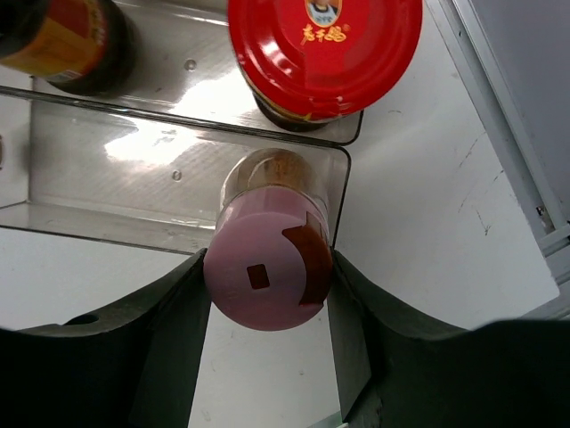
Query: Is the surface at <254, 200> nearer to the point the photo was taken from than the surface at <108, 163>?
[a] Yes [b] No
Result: a
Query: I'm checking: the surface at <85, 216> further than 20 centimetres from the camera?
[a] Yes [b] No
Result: a
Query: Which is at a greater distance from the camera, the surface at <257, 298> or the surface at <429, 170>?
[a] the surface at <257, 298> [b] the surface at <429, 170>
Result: b
